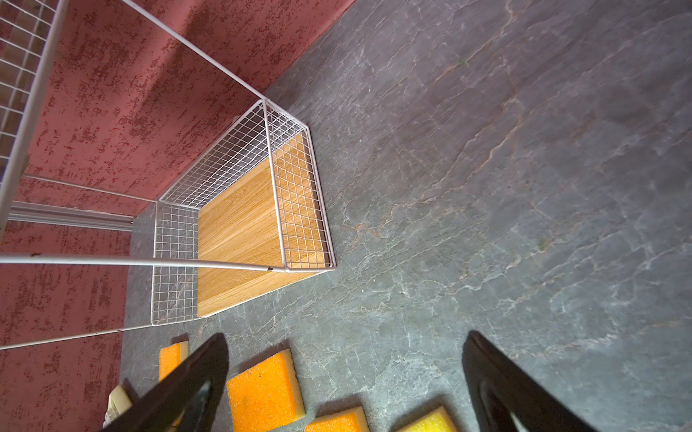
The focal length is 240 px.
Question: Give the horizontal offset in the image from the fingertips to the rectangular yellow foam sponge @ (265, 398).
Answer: About 0.090 m left.

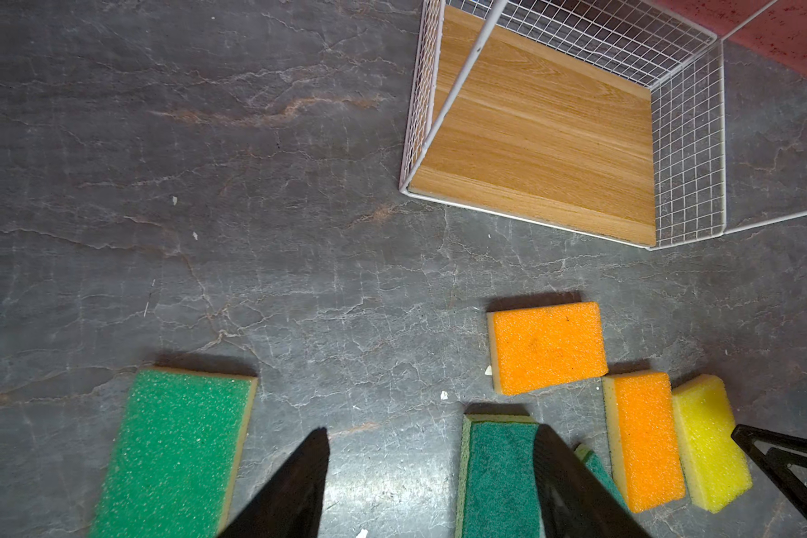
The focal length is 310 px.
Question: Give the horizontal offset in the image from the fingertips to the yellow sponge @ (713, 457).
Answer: About 0.308 m right.

